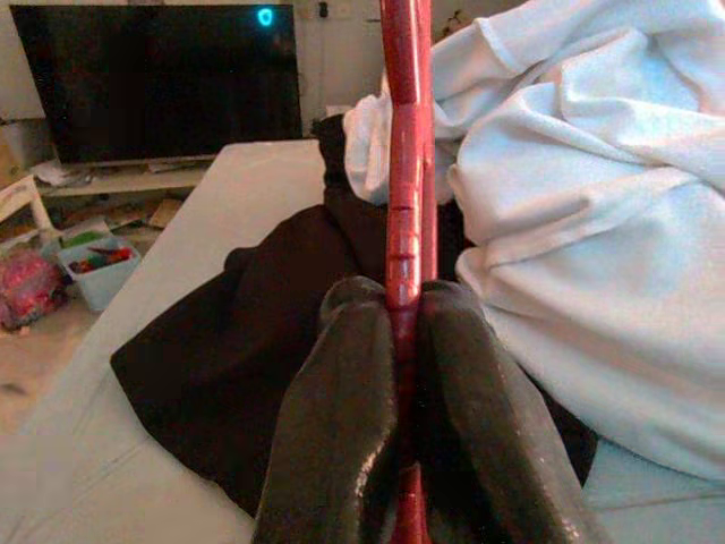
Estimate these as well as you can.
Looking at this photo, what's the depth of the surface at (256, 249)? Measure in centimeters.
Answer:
Looking through the camera, the surface at (256, 249) is about 31.0 centimeters away.
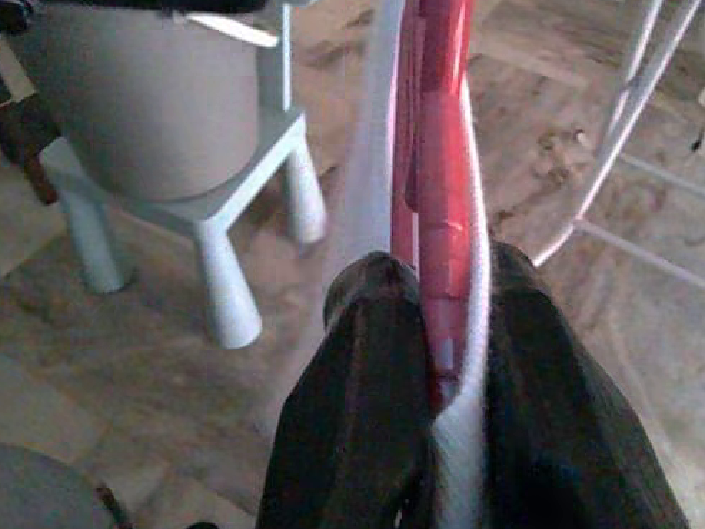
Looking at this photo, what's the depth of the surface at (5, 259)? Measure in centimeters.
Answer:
Looking through the camera, the surface at (5, 259) is about 105.8 centimeters away.
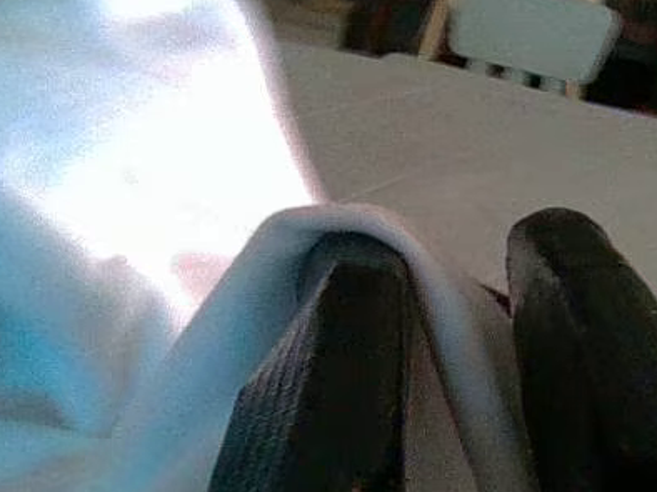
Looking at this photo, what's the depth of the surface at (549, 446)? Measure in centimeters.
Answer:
Looking through the camera, the surface at (549, 446) is about 7.1 centimeters away.
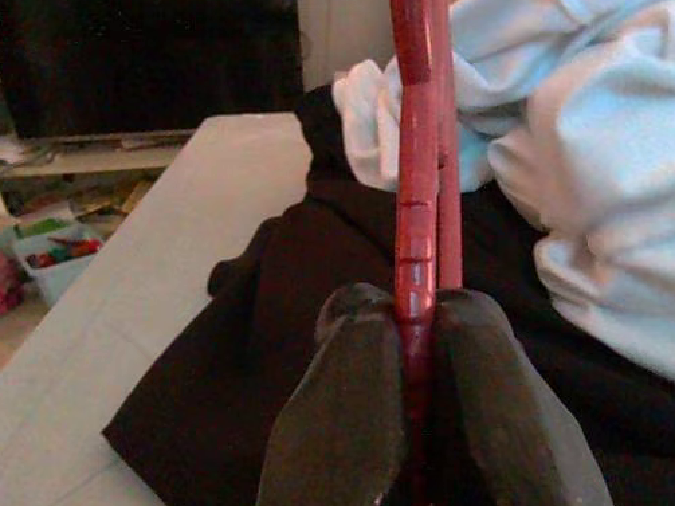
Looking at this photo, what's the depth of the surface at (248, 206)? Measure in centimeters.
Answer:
Looking through the camera, the surface at (248, 206) is about 43.8 centimeters away.
